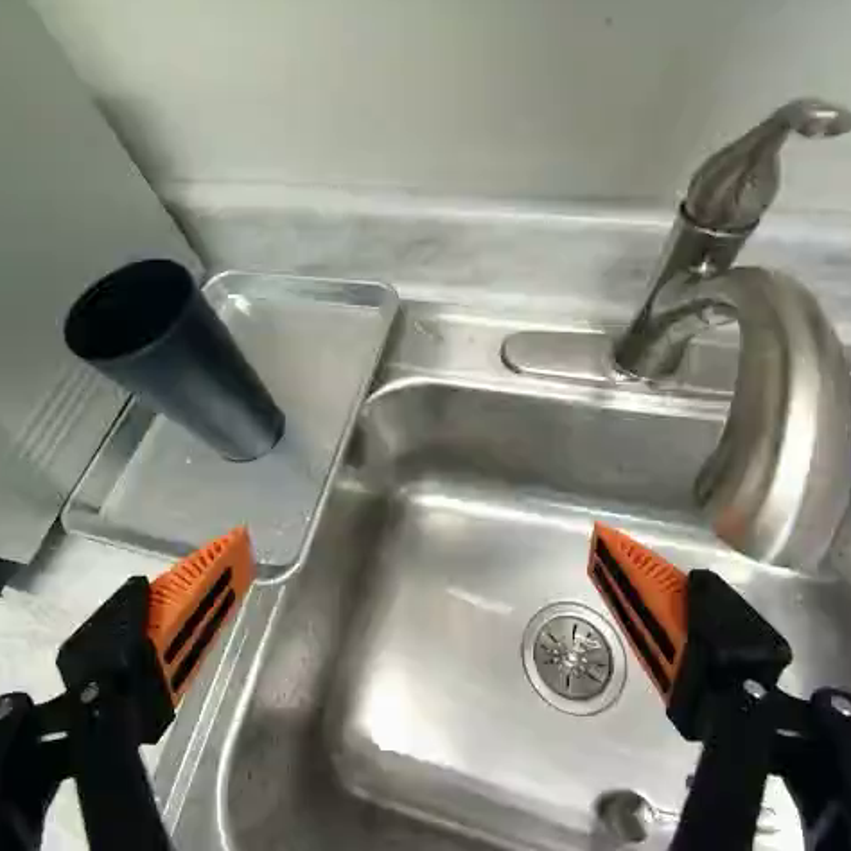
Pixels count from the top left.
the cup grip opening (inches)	3.1
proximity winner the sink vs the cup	cup
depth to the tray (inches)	18.2
